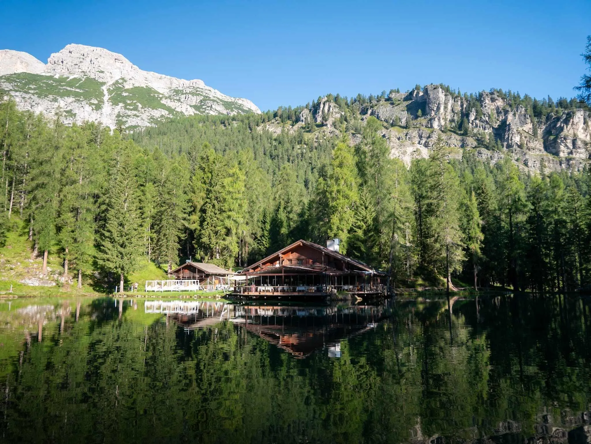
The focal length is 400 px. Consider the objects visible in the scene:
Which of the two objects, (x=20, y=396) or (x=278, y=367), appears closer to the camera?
(x=20, y=396)

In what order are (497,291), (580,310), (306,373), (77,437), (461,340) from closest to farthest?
(77,437), (306,373), (461,340), (580,310), (497,291)

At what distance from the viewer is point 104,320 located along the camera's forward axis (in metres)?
24.7

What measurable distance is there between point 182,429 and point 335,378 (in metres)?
5.02

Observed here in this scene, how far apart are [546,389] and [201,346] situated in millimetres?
11778

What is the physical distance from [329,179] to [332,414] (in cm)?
4594

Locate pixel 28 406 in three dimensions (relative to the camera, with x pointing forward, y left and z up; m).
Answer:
(8.66, 5.82, -4.03)

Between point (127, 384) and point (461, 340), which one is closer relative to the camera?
point (127, 384)

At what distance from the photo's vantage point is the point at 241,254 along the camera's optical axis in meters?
70.5

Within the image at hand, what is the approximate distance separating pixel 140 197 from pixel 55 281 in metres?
18.0

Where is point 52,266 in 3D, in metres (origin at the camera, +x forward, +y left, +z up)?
(49.22, 30.18, -5.56)

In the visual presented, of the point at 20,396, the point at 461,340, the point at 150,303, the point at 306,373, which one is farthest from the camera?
the point at 150,303

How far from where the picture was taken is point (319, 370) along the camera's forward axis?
485 inches

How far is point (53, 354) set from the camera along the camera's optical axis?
554 inches

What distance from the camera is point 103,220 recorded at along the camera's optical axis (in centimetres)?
5769

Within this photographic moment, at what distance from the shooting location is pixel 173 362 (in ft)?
43.3

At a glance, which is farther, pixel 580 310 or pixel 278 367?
pixel 580 310

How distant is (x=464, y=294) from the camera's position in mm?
51594

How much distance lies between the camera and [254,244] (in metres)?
71.1

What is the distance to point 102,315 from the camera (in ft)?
89.1

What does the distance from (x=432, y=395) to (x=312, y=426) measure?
357 centimetres

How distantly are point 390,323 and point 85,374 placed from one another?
17.2 m

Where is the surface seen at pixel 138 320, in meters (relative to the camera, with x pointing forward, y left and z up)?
(24.89, 9.83, -6.16)
